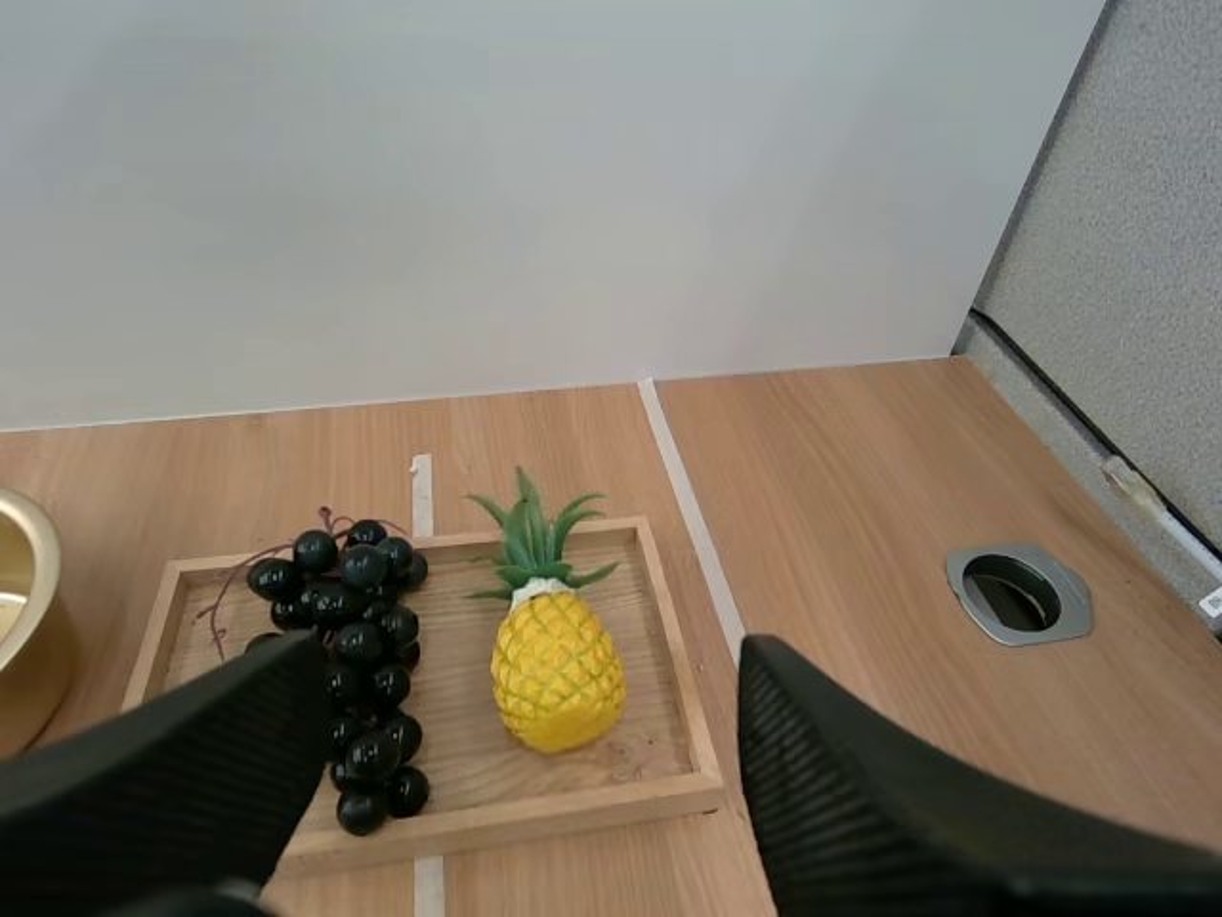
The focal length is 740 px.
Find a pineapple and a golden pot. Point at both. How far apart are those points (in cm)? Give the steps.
Pineapple: at (558, 669), depth ~ 30.9 cm
Golden pot: at (35, 639), depth ~ 30.8 cm
Gap in the image plane ~ 22.0 cm
Depth gap = 30.9 - 30.8 = 0.1 cm
Total distance = sqrt(gap in the image plane**2 + depth gap**2) = sqrt(22.0**2 + 0.1**2) = 22.0 cm
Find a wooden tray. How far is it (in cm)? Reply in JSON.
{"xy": [499, 791], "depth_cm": 32.8}
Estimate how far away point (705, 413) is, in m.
0.534
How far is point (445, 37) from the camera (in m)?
0.372
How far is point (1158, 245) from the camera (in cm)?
41.9
